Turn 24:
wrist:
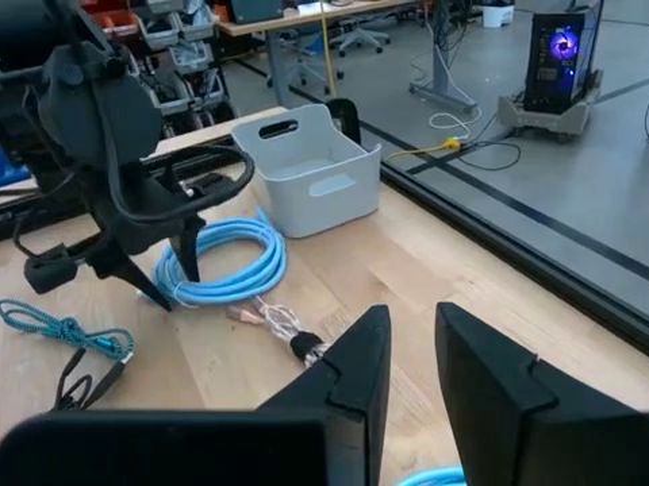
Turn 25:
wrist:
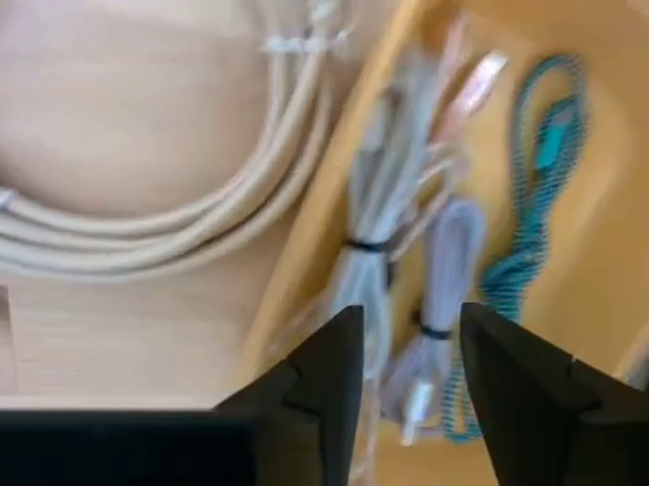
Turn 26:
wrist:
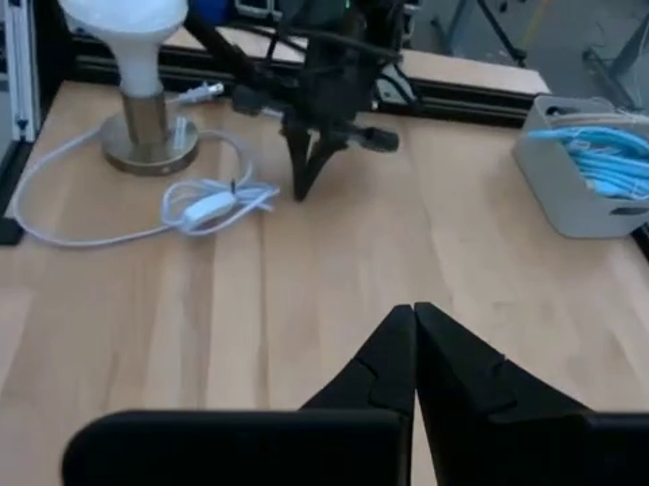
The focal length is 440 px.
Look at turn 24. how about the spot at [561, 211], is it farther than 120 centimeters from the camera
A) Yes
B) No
A
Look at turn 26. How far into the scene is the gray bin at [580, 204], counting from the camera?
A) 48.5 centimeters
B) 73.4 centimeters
A
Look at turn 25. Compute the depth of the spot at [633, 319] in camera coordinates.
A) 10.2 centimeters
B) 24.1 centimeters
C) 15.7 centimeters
C
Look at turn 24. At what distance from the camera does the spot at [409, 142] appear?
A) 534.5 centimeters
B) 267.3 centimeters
B
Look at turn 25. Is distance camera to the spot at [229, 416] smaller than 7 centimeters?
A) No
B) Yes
B
